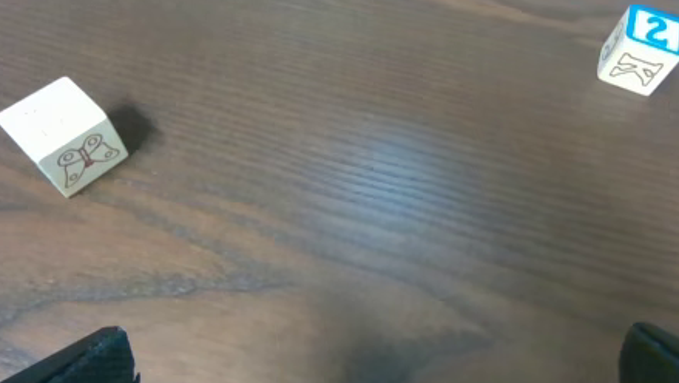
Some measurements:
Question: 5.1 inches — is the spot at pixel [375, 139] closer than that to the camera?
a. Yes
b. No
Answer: b

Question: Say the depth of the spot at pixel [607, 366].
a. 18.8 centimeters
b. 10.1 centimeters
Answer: a

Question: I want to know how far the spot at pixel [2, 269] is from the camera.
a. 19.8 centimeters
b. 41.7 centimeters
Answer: a

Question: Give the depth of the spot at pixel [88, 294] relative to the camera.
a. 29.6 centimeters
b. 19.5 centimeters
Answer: b

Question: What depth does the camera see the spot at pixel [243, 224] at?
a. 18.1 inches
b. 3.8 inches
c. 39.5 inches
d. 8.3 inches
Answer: d

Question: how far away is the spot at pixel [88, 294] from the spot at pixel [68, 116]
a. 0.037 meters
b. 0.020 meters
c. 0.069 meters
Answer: c

